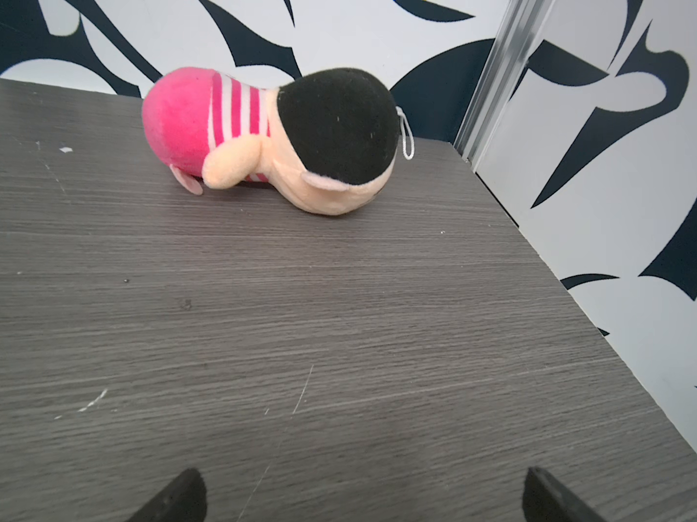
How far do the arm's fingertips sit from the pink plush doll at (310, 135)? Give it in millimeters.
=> 201 mm
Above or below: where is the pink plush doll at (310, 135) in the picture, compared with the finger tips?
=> above
